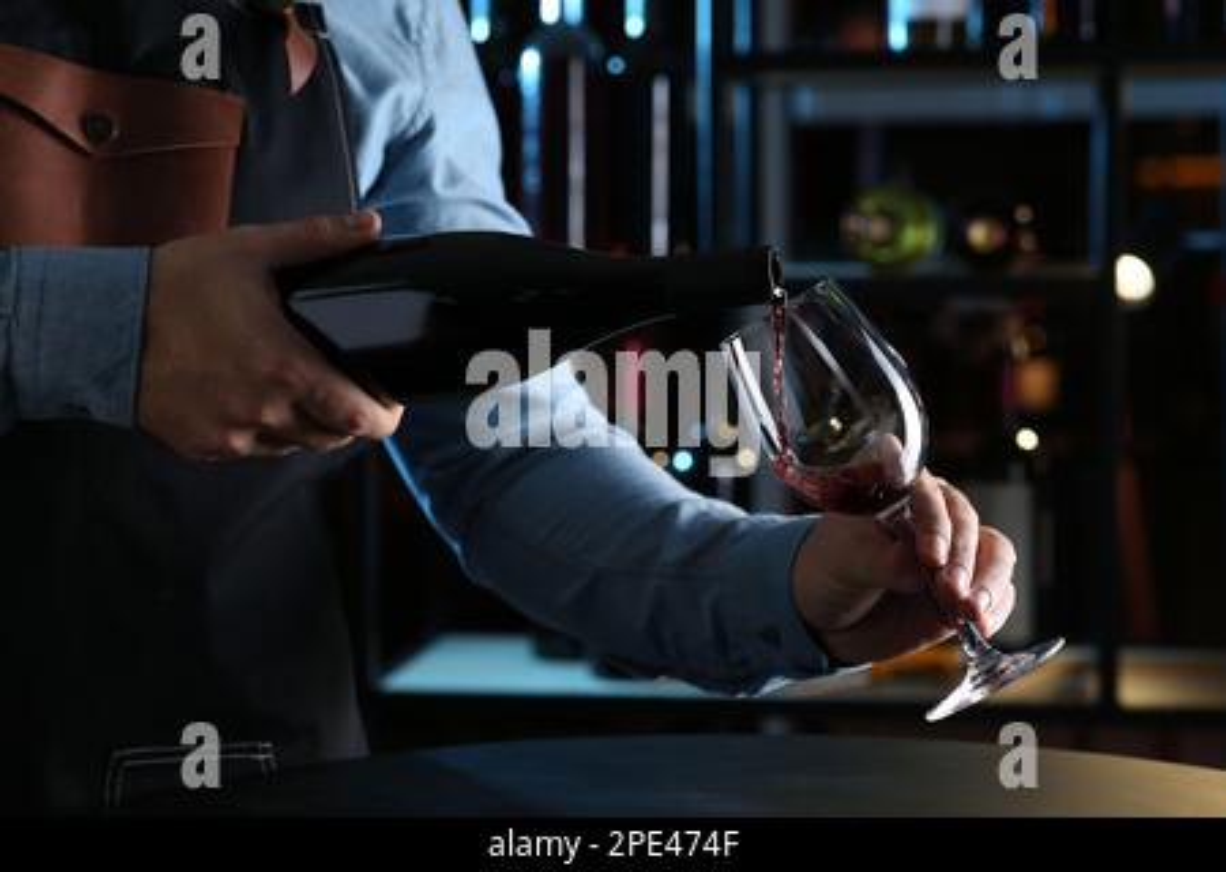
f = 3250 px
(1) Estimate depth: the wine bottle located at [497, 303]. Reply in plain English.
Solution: The picture puts the wine bottle located at [497, 303] at a depth of 1.75 m.
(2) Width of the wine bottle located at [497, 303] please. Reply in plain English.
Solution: The wine bottle located at [497, 303] is roughly 0.08 m across.
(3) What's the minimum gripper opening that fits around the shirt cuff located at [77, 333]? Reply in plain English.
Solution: The shirt cuff located at [77, 333] measures 0.09 m across.
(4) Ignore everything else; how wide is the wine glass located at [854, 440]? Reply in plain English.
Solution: The span of the wine glass located at [854, 440] from edge to edge is 0.09 m.
